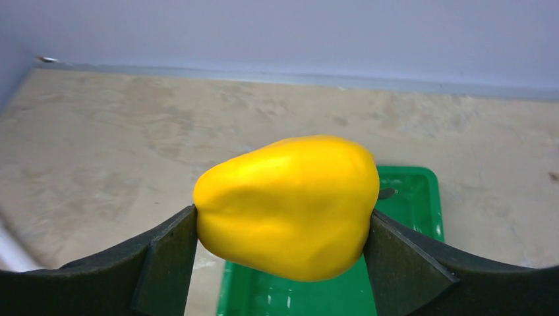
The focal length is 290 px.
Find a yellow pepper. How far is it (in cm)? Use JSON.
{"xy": [286, 199], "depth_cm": 11.9}
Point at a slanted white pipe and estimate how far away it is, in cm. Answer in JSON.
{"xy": [16, 259], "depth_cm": 41.6}
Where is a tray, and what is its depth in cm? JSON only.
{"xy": [259, 294], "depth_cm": 37.1}
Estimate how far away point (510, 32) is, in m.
0.391
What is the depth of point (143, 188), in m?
0.468
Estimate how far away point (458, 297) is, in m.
0.065
